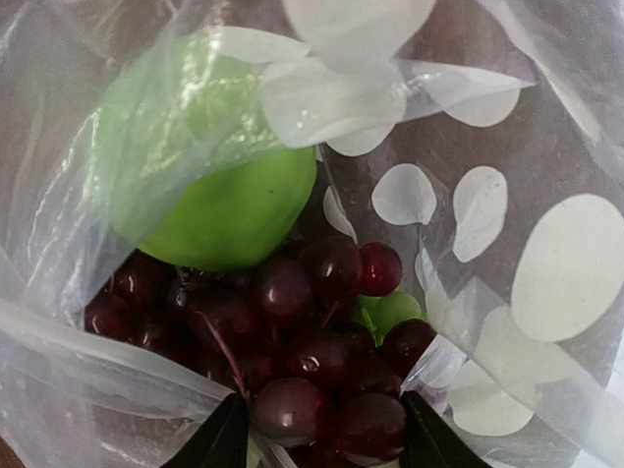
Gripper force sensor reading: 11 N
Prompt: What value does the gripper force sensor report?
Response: 11 N

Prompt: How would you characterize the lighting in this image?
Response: Dim and somewhat muted

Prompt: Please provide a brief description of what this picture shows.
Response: The picture shows dark red grapes and a large green fruit within clear plastic decorated with white spots, with two black gripper fingertips at the bottom edge.

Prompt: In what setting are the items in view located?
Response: Inside a clear plastic bag

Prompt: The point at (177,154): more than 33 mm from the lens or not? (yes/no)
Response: yes

